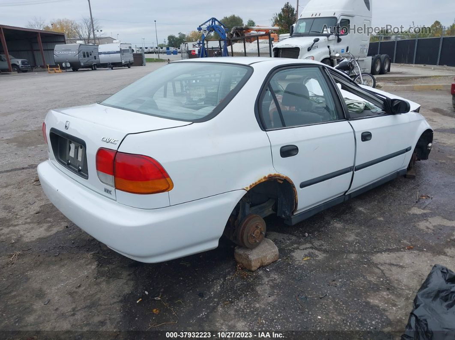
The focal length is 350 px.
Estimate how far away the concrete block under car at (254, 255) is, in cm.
277.0
